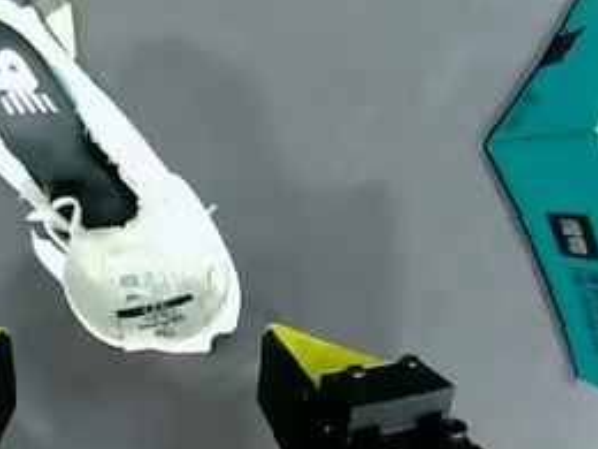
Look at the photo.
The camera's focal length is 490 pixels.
Checking: how far is the spot at pixel (x=242, y=47) from my camera right now?
It's about 0.356 m away.
Estimate depth: the spot at pixel (x=187, y=394).
About 0.369 m.
whether the spot at pixel (x=97, y=74) is farther from the viewer than the spot at pixel (x=523, y=125)
(Y/N)
N
What's the straight distance from the spot at pixel (x=295, y=150) over to the spot at pixel (x=79, y=385)?
About 0.249 m.
0.65 m: is the spot at pixel (x=79, y=385) farther than that from the camera? (Y/N)
N
What is the depth value of the spot at pixel (x=295, y=150)?
Close to 0.379 m.
